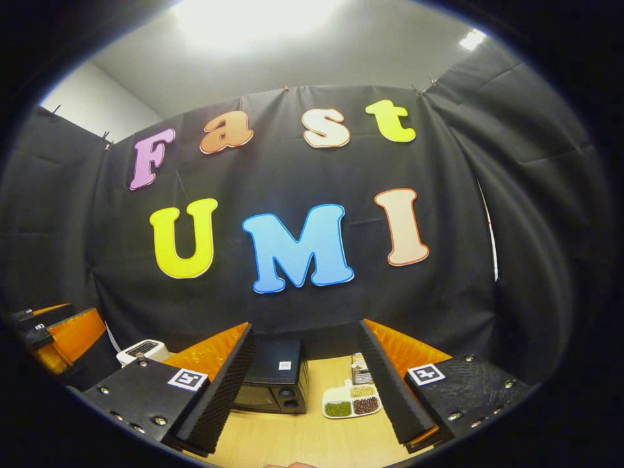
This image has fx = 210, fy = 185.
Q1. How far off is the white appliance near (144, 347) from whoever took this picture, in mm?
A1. approximately 453 millimeters

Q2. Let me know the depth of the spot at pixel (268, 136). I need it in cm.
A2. approximately 70.8 centimeters

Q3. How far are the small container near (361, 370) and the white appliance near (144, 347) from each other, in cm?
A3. approximately 76.5 centimeters

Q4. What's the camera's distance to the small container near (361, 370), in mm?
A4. approximately 495 millimeters

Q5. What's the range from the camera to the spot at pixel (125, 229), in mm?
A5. approximately 643 millimeters

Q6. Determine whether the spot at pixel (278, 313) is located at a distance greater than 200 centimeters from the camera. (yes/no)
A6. no

